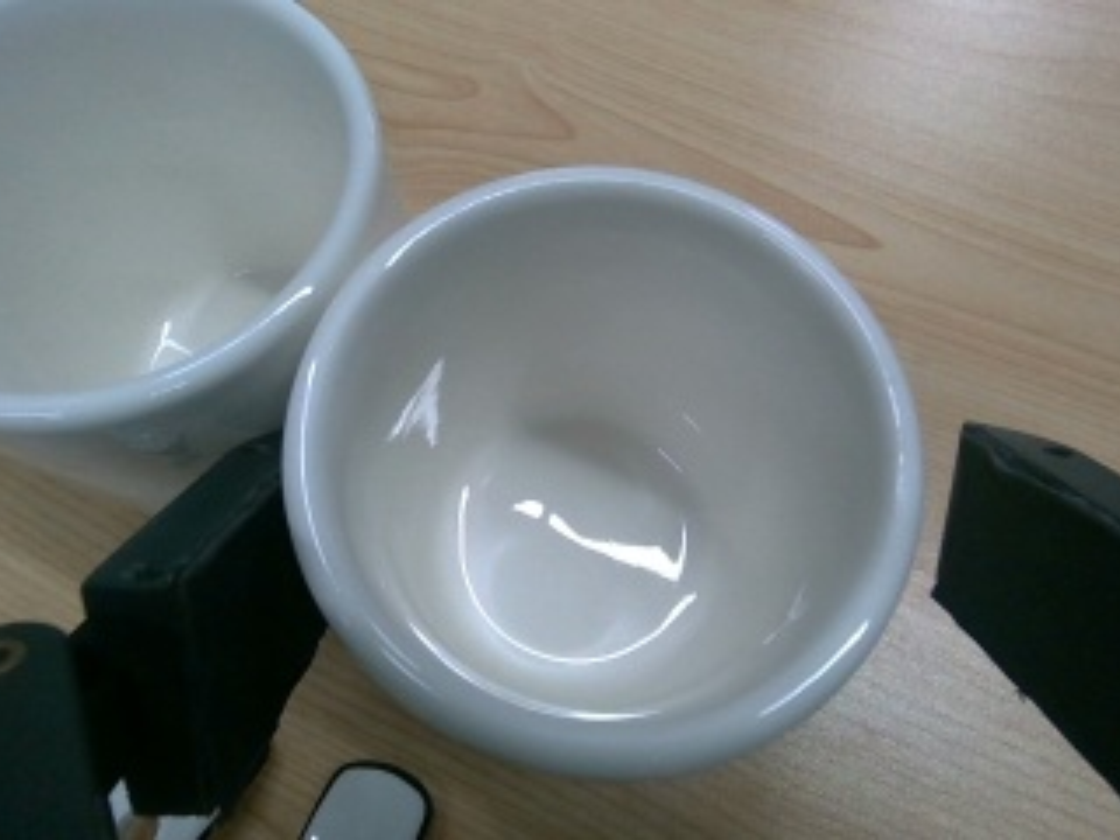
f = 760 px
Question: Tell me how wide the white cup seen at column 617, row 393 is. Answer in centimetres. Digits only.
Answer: 6

